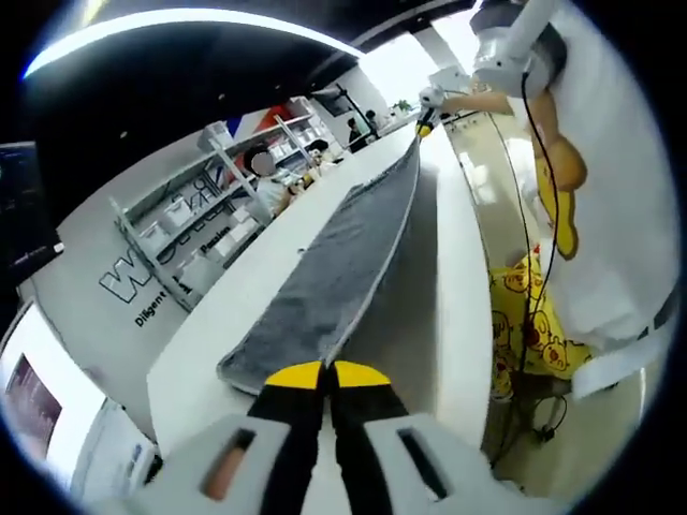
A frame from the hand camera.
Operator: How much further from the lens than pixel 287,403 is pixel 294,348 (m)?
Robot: 0.201
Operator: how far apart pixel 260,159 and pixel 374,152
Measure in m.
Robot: 1.024
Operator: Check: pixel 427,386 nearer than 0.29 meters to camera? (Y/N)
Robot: Y
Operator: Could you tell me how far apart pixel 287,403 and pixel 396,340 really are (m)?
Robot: 0.162
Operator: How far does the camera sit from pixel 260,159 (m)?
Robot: 1.740
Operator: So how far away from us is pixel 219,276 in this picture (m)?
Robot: 1.605
